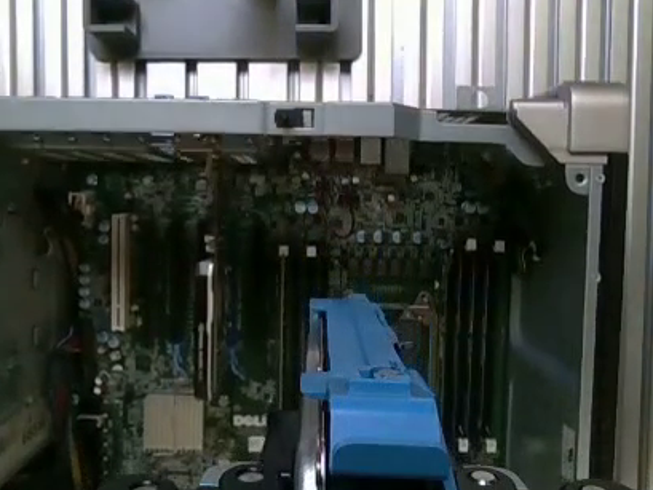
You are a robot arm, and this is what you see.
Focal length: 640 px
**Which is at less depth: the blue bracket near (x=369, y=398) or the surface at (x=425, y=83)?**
the blue bracket near (x=369, y=398)

